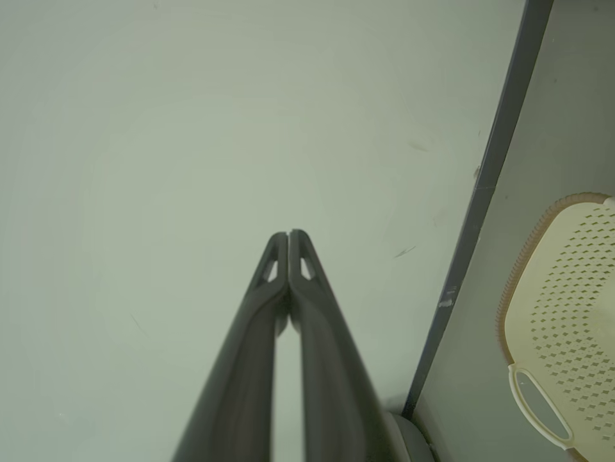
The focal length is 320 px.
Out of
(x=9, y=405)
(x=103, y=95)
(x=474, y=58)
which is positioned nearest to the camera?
(x=103, y=95)

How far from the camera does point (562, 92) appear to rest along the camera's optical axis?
494 millimetres

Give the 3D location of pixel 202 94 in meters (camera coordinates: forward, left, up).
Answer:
(0.448, 0.152, 0.201)

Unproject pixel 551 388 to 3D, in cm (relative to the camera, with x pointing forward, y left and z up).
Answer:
(44.0, -32.2, -20.8)

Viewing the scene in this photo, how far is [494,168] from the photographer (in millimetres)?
643

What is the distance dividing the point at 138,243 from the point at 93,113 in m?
0.231

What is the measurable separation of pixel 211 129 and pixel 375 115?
0.878ft

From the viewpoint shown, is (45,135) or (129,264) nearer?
(45,135)

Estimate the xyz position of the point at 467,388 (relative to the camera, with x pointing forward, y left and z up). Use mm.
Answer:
(850, -412, -403)

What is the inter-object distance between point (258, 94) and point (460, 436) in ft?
3.317

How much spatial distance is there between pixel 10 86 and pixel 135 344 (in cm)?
55.2

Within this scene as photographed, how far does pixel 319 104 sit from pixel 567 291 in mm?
442

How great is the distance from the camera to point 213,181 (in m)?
0.533

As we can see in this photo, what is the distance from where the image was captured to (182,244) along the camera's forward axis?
580 mm

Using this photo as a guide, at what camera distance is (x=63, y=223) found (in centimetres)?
48.3

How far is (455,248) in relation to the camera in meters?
0.768

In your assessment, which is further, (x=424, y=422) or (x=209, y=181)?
(x=424, y=422)

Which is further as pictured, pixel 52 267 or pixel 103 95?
pixel 52 267

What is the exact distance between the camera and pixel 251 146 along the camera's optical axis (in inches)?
20.25

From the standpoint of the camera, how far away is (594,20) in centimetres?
42.7

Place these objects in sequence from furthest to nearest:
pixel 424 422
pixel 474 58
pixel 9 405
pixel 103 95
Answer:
pixel 424 422
pixel 9 405
pixel 474 58
pixel 103 95

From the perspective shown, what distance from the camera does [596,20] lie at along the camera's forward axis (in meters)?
0.424

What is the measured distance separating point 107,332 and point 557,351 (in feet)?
2.625
